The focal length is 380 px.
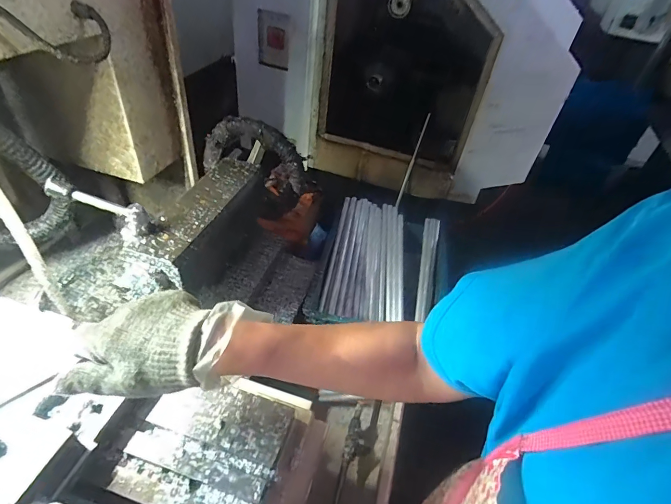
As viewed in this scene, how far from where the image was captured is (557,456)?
0.808 feet

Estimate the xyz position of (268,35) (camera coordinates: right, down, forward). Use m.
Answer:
(-0.237, -0.763, 1.340)

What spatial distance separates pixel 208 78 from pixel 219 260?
1.183 metres

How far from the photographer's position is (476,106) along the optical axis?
3.867 feet

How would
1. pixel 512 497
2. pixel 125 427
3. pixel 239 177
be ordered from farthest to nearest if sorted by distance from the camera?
pixel 239 177 → pixel 125 427 → pixel 512 497

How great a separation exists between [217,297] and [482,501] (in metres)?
0.473

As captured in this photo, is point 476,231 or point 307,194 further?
point 476,231

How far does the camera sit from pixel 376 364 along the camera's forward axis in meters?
0.363

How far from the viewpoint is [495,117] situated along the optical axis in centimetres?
125.0

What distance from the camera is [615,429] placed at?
0.680ft

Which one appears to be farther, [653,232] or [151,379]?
[151,379]

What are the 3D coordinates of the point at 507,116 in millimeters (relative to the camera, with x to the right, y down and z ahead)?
(582, -458, 1285)

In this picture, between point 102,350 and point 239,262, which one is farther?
point 239,262

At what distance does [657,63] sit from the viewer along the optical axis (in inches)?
73.16

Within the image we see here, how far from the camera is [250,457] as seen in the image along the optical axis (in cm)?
41.1

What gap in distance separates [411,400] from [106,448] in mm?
324

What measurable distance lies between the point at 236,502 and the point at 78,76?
0.793m

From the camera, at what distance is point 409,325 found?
39.2 cm

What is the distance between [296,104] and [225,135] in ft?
2.453

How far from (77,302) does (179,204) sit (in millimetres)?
518

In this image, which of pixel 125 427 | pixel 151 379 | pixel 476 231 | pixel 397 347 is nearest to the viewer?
pixel 151 379

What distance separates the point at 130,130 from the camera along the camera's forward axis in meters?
0.752

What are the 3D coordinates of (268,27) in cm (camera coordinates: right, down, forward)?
(-23.6, -78.9, 133.1)
